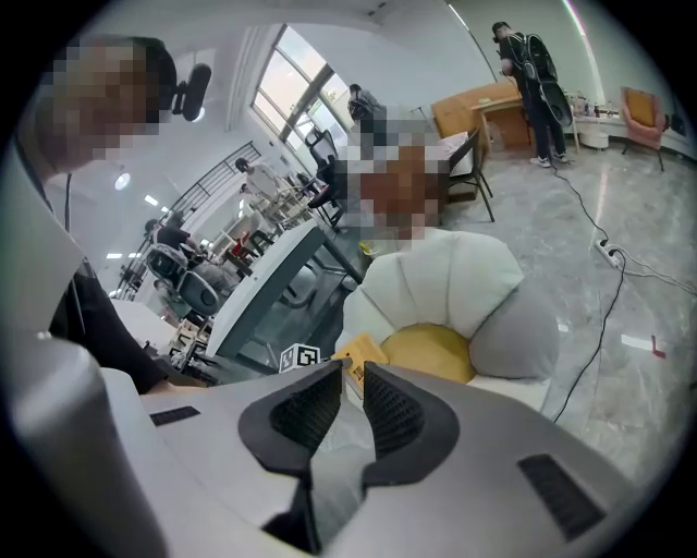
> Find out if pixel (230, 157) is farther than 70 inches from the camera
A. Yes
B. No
A. Yes
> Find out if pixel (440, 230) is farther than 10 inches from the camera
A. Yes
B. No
A. Yes
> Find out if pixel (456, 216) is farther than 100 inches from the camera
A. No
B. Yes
A. No
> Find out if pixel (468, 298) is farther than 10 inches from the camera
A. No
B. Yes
B. Yes
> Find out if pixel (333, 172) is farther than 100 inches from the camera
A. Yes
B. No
B. No
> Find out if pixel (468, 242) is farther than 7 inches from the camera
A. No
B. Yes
B. Yes
